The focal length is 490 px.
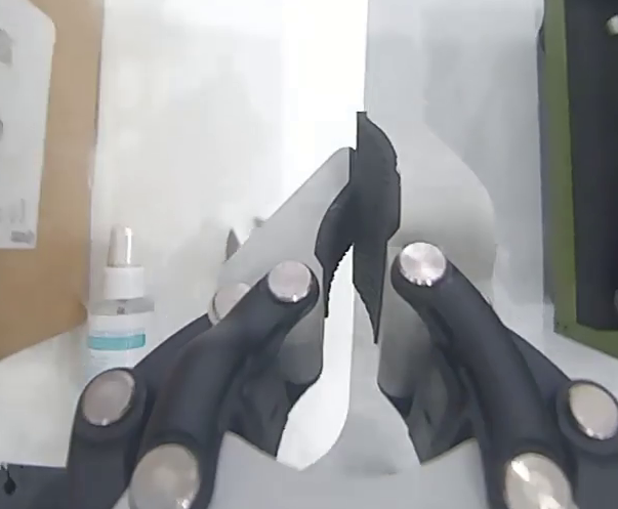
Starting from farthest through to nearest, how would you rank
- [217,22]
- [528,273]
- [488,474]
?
[528,273] > [217,22] > [488,474]

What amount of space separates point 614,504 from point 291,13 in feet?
1.144

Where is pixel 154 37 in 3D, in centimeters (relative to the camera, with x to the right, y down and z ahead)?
(-11.4, -15.5, 34.4)

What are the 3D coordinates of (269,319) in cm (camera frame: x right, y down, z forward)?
(-0.7, 1.0, 8.7)

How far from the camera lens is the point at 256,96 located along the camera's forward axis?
34.4 centimetres

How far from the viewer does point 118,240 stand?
0.351 m

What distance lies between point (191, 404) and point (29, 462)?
1.160 feet

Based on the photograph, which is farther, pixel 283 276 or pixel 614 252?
pixel 614 252

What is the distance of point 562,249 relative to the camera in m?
0.816

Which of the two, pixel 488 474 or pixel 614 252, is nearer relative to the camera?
pixel 488 474

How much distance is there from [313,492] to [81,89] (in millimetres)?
327

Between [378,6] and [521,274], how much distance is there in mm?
601

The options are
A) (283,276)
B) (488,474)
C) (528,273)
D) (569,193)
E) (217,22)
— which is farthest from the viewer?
(528,273)

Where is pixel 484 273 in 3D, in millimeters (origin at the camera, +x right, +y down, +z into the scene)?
(33, 4, 93)

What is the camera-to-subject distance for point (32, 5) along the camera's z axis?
0.852 feet

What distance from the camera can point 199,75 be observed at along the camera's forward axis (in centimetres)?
34.4

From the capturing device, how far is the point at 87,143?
1.112ft

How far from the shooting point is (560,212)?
81.0 cm

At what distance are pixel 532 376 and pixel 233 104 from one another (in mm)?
310

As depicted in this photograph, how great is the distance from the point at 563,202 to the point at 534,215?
124 mm

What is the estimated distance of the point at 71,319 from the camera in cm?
33.5

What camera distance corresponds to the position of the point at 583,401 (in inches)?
2.83

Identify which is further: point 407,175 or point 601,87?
point 601,87
